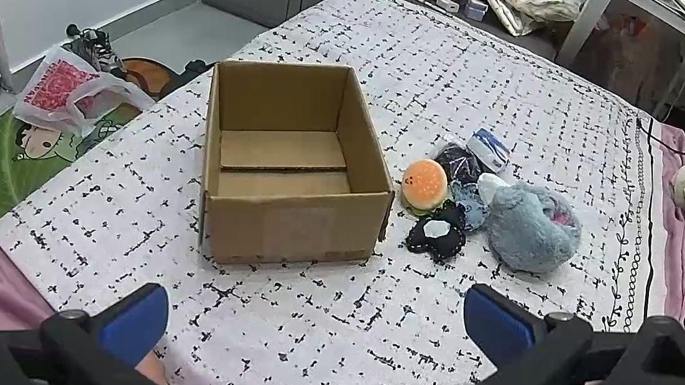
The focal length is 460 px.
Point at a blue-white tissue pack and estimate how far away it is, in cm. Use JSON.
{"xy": [491, 145], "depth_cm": 52.0}
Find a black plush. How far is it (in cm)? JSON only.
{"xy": [438, 239], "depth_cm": 43.8}
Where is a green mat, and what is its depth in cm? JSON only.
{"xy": [12, 161], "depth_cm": 102.7}
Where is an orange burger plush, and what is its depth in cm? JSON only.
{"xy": [426, 183], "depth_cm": 48.5}
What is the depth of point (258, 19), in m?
1.759
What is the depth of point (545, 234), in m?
0.397
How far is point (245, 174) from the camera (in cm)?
49.6
